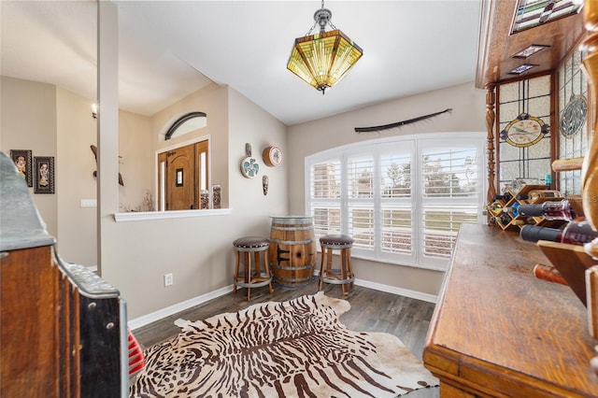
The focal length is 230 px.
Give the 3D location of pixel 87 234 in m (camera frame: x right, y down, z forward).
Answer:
(-3.17, 0.54, 3.47)

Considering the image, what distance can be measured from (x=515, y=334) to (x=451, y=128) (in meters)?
2.76

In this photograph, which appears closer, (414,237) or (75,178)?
(414,237)

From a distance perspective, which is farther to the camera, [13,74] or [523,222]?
[13,74]

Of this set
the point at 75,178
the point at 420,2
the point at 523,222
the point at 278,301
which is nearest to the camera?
the point at 523,222

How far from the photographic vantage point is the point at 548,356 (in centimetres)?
30

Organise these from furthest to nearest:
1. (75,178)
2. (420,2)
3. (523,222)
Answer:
(75,178) > (420,2) > (523,222)

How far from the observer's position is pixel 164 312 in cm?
237

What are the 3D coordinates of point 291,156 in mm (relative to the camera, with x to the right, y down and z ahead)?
(-134, -716, 3900)

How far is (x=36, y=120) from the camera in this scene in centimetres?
310

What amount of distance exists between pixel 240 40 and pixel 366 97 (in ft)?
5.16

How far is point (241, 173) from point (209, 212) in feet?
2.23

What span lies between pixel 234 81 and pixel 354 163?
188 cm

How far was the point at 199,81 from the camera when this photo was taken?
10.5 ft

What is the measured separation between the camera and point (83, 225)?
3.43 meters

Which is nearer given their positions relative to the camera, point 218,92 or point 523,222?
point 523,222

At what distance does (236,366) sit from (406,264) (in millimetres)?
2136

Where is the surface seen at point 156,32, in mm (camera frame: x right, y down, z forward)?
(-1393, -1631, 2266)

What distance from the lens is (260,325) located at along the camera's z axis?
7.04ft

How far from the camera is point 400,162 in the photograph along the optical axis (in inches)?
113

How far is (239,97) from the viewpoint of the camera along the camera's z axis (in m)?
3.10

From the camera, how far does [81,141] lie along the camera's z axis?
351 centimetres

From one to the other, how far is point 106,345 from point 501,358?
677 mm
